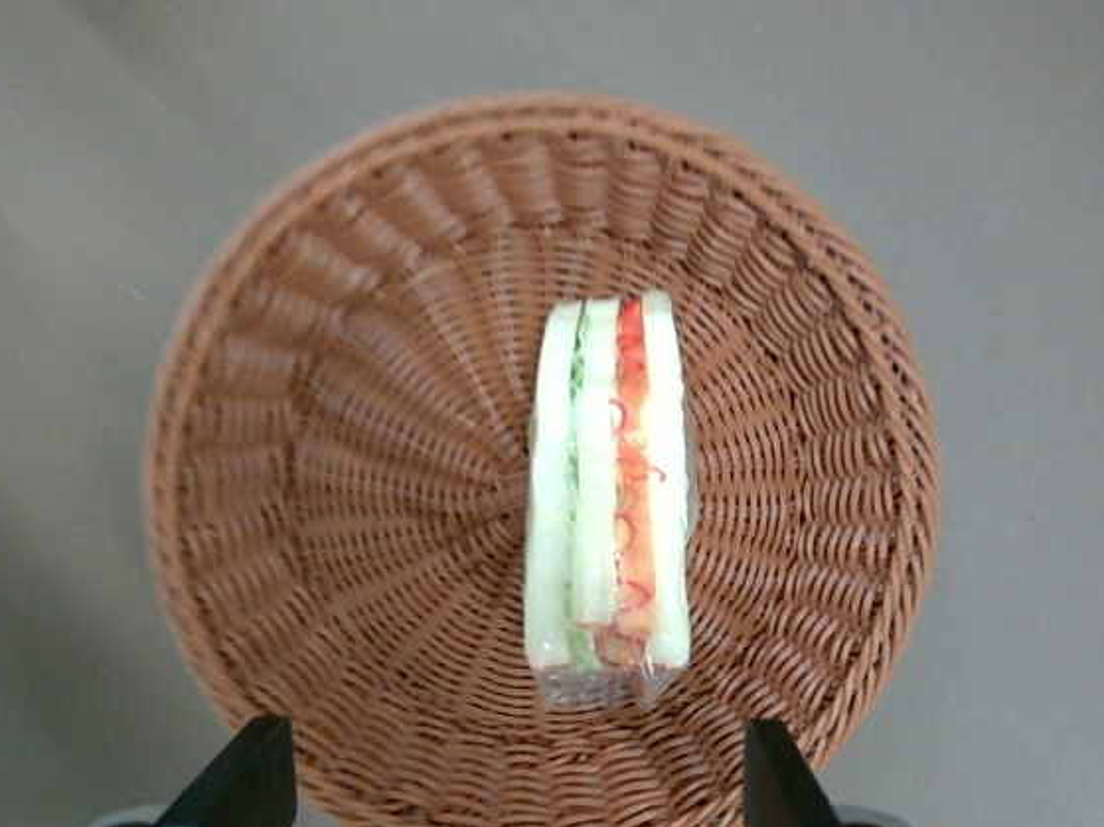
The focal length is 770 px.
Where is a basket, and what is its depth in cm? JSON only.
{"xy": [340, 395], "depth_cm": 31.9}
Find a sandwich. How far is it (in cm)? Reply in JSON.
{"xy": [607, 502], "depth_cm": 22.6}
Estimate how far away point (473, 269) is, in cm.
31.2
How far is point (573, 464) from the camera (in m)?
0.237
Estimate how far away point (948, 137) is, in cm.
32.3
